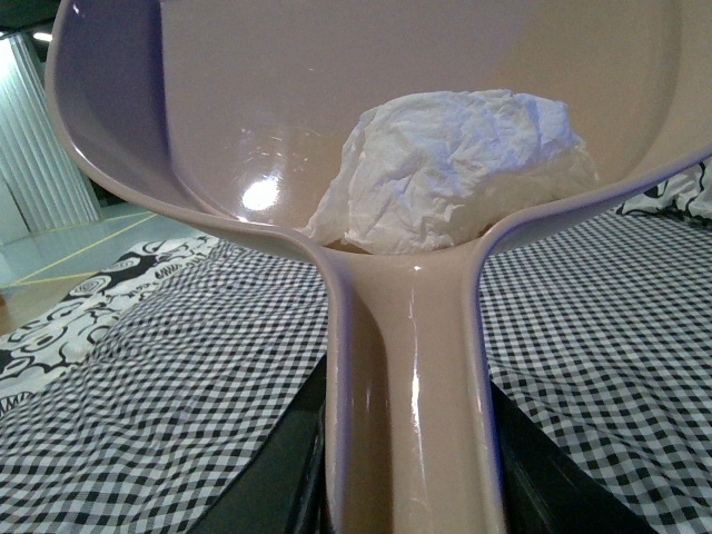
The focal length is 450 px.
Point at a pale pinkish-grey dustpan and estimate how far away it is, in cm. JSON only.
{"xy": [224, 100], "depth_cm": 19.2}
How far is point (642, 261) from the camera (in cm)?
82.8
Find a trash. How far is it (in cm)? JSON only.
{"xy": [456, 167], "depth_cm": 11.2}
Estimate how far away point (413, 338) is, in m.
0.088
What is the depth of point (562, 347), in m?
0.636
